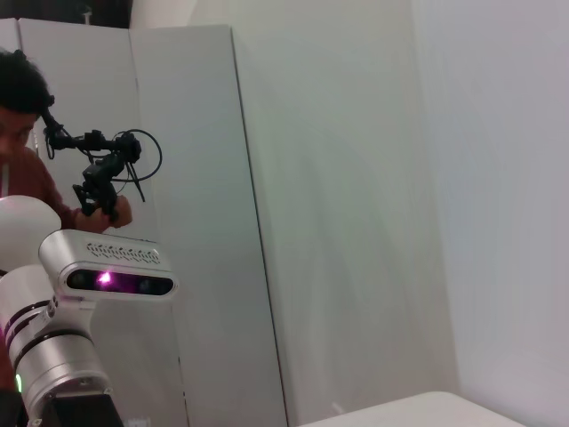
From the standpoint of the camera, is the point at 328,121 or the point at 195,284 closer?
the point at 328,121

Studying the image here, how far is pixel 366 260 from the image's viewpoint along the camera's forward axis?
4.483 feet

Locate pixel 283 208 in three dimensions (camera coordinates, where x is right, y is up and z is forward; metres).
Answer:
(-0.026, 0.025, 1.837)

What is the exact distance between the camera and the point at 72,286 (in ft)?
1.280

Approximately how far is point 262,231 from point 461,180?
54.86 inches

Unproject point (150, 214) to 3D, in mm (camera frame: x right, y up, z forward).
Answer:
(-504, 4, 1939)

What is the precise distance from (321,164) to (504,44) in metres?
0.953

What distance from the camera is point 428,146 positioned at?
0.753m

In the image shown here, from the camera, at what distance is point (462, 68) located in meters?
0.669

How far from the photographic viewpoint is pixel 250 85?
196.6 centimetres

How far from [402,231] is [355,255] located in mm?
239

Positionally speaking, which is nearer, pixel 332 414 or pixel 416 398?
pixel 416 398

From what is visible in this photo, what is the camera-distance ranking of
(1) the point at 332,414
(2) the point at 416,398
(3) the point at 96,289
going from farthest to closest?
(1) the point at 332,414 > (2) the point at 416,398 > (3) the point at 96,289

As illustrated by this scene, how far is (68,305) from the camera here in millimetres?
425

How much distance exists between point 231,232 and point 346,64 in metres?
0.895

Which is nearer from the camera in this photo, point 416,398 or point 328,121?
point 416,398

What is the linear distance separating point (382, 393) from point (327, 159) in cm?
63.6

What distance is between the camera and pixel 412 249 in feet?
3.867

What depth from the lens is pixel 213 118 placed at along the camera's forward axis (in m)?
2.030

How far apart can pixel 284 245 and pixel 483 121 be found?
4.128 feet

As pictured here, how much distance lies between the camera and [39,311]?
0.449 metres

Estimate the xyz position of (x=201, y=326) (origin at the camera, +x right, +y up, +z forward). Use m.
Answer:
(-0.331, -0.407, 1.993)

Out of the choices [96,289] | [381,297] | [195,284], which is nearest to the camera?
[96,289]
